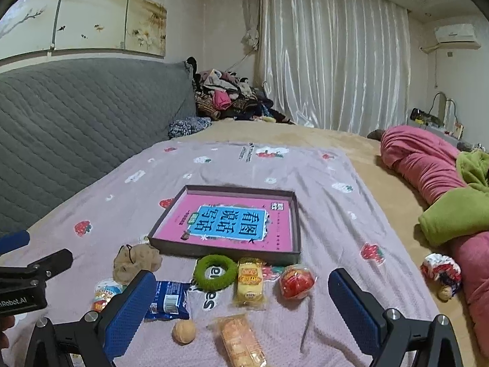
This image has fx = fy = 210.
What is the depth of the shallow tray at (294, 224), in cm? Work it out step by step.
Real size ~ 31.8 cm
Opposite edges: (159, 217), (300, 228)
Apparent size = sqrt((300 - 159)**2 + (228 - 217)**2) = 141 px
Depth = focal length * real size / apparent size = 210 * 31.8 / 141 = 47.4 cm
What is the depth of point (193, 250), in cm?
38.1
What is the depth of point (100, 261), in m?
0.345
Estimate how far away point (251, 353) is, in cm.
20.0
